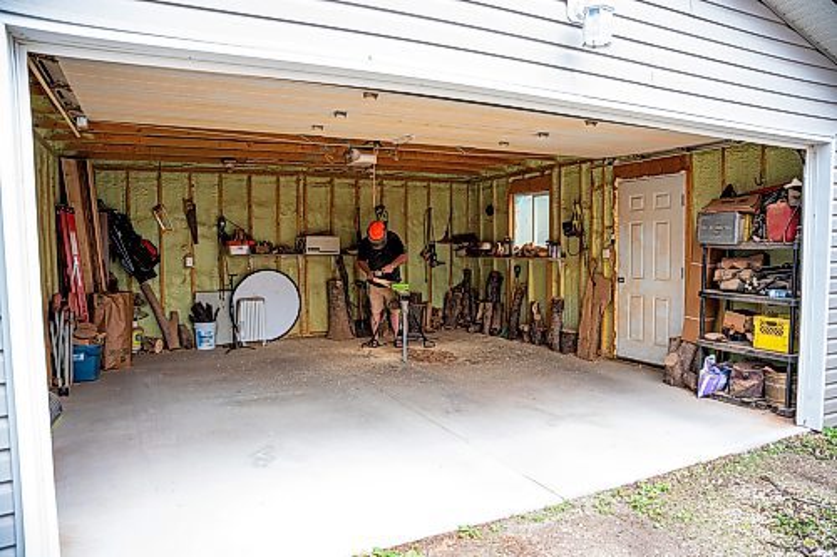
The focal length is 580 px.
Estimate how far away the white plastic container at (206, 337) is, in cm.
761.3
